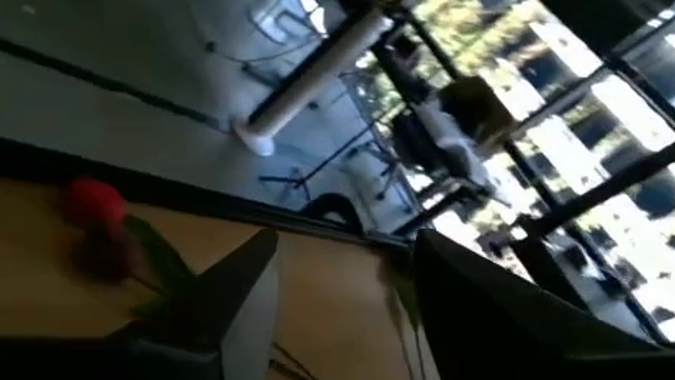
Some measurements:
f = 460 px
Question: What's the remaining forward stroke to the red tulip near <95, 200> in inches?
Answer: 8.6 inches in the pointing direction.

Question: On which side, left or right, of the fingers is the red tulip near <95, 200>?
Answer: Confirmed: left.

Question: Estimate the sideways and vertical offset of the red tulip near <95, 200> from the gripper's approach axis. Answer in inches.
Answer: It's 6.2 inches to the left and 3.3 inches down in the gripper's frame.

